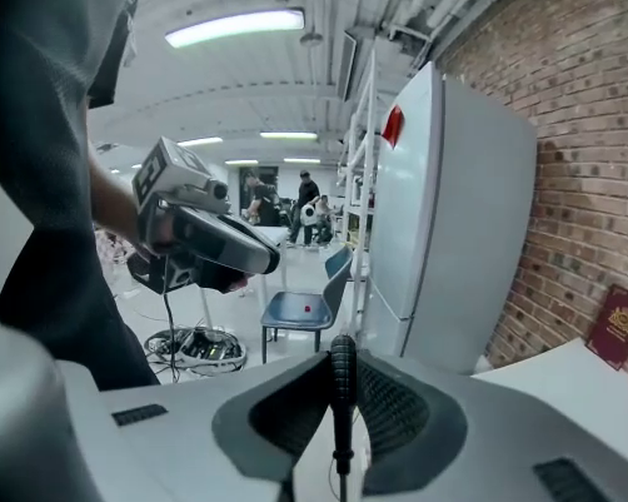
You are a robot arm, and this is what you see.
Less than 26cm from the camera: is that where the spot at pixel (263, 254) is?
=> Yes.
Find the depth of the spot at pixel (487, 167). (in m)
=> 0.424m.
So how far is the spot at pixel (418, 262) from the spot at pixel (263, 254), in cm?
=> 49.9cm.
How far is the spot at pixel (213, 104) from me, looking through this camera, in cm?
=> 264.8cm.
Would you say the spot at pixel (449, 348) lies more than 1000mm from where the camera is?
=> No.
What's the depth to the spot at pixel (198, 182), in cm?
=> 20.1cm.
